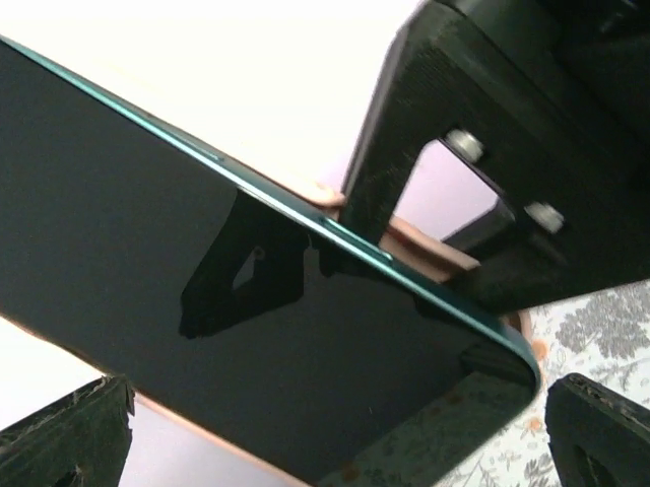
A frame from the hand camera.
Input: In the actual world, the surface at [260, 348] is how far from the surface at [462, 117]? Tell me briefly.
Output: Somewhere around 6.8 centimetres.
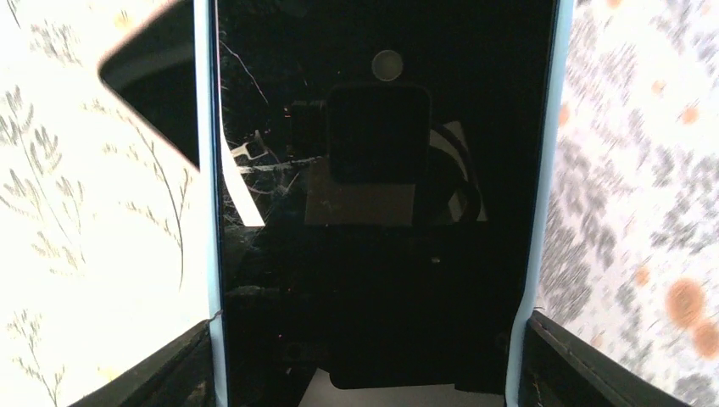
Input: In the actual world, the surface at [373, 43] is how far from the surface at [637, 231]? Tell me briefly.
Output: Somewhere around 31.0 centimetres.
